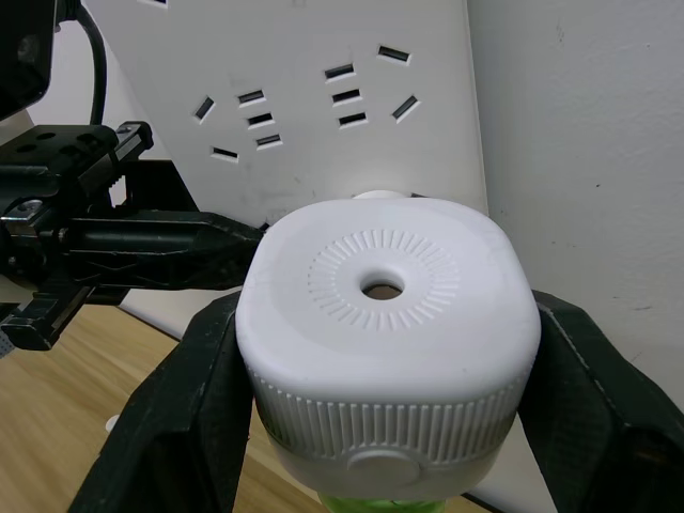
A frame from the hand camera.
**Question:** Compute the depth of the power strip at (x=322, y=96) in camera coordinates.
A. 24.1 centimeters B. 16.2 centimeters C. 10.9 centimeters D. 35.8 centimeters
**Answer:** C

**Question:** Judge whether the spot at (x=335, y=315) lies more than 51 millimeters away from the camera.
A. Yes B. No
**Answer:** A

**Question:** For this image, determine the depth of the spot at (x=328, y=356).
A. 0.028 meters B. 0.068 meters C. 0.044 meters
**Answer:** B

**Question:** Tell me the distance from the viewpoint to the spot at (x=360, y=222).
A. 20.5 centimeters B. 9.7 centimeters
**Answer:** B

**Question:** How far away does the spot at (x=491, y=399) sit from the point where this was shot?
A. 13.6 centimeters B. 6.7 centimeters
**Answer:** B

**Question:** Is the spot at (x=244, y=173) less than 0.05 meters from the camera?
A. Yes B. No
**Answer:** B

